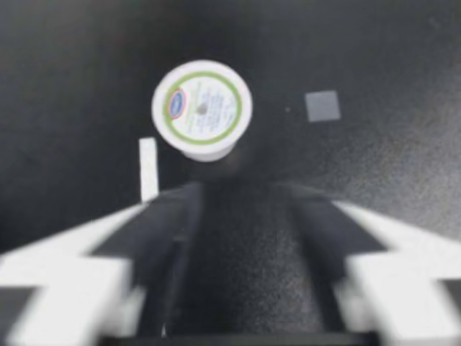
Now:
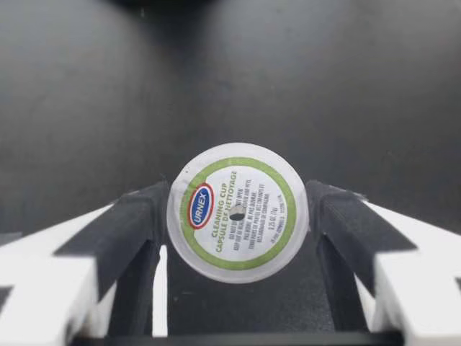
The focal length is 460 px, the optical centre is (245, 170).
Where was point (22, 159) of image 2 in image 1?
out of view
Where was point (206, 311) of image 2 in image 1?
[205, 217]
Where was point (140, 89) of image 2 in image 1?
out of view
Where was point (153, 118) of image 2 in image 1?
out of view
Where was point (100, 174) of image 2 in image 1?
[69, 49]
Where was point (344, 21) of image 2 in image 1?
out of view
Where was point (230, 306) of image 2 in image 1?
[233, 211]
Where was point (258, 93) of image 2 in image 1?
out of view
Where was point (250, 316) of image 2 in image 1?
[255, 222]
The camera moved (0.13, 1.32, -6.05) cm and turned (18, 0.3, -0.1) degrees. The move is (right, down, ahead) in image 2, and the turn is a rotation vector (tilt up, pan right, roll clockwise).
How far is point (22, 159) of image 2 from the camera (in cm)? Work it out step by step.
In image 1: out of view, so can't triangulate
Depth ≈ 35.7 cm
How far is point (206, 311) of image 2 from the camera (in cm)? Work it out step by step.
In image 1: (205, 217)
Lens distortion: small
Without the rotation = (205, 217) rotated by (-18, -0.3, 0.1) degrees = (199, 373)
Shift in y = 373 - 311 = 62 px
Pixels from centre = 373 - 170 = 203 px
Depth = (focal length * move down - pixels from centre * move ahead) / shift = (460 * 1.32 - 203 * (-6.05)) / 62 = (607.2 - (-1228.15)) / 62 = 1835.35 / 62 = 29.6 cm
